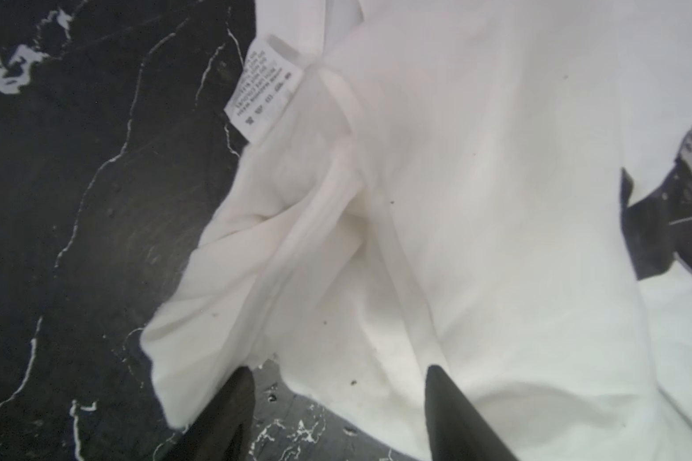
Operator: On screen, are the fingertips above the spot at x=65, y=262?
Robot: No.
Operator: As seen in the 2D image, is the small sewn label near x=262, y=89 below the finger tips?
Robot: No.
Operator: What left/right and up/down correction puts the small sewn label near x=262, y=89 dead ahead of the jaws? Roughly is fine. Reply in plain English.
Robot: About 3 cm to the left and 8 cm up.
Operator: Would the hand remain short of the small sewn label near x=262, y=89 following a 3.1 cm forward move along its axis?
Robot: Yes.
